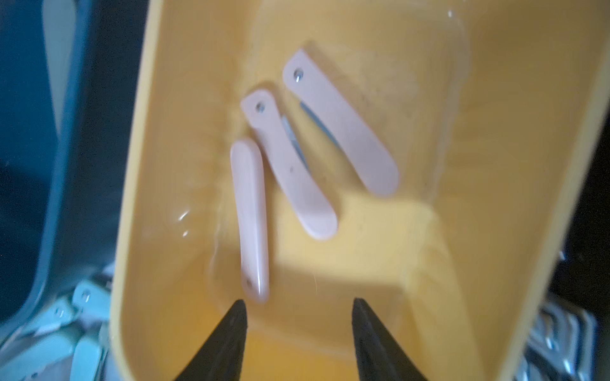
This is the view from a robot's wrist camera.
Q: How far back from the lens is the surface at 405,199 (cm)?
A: 13.7 cm
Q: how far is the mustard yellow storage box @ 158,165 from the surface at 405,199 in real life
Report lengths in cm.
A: 13.8 cm
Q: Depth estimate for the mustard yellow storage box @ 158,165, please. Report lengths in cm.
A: 9.7 cm
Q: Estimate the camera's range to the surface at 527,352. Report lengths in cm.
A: 11.1 cm
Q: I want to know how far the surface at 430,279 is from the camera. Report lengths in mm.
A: 126 mm
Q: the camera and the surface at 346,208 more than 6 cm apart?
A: yes
